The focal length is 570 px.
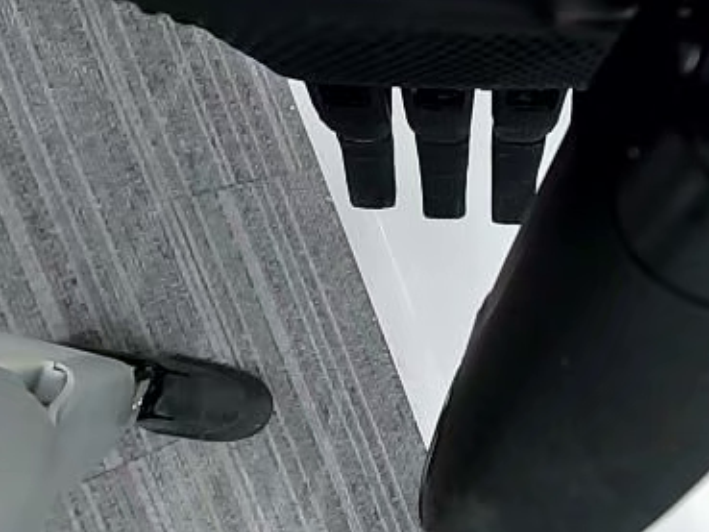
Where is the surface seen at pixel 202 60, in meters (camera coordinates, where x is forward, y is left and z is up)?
(0.669, 0.159, 0.224)

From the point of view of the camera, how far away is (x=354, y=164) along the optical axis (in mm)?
160

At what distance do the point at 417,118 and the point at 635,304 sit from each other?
0.327 ft

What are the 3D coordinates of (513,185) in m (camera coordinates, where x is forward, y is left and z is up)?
(0.147, -0.042, 0.022)

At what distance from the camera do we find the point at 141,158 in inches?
25.07

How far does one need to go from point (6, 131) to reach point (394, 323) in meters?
0.403

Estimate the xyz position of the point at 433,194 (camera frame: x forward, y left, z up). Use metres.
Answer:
(0.175, -0.024, 0.022)

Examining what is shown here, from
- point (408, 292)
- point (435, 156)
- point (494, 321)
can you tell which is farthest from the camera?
point (408, 292)

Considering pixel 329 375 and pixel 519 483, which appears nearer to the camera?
pixel 519 483

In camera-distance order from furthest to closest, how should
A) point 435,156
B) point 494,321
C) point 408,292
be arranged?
point 408,292 → point 435,156 → point 494,321

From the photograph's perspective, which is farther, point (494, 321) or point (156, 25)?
point (156, 25)

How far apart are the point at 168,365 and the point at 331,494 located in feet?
0.699

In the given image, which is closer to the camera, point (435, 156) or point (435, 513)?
point (435, 513)

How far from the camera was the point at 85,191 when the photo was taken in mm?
618

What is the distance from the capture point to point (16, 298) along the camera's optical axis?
1.942 ft

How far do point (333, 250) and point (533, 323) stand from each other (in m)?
0.615

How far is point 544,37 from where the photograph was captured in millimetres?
62

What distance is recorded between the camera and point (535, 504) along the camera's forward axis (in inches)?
2.40

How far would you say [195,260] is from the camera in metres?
0.622

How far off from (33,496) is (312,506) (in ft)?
1.327

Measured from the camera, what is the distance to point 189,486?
59.2cm

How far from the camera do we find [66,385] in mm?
335

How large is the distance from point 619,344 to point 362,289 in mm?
623
